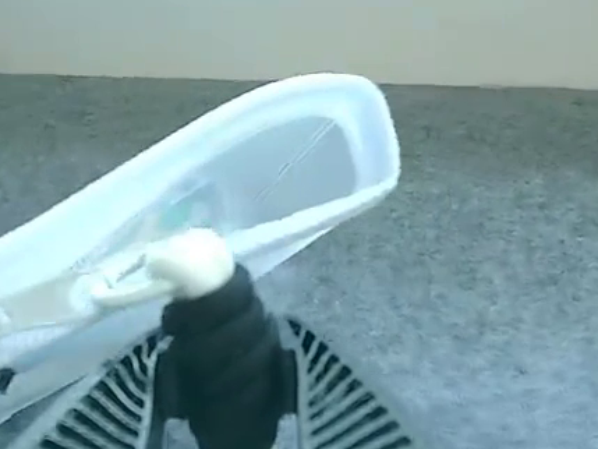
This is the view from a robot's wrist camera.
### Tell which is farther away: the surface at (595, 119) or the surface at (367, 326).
surface at (595, 119)

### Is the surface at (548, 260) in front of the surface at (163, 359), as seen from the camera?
no

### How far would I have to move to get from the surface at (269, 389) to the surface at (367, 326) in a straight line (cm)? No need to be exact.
21

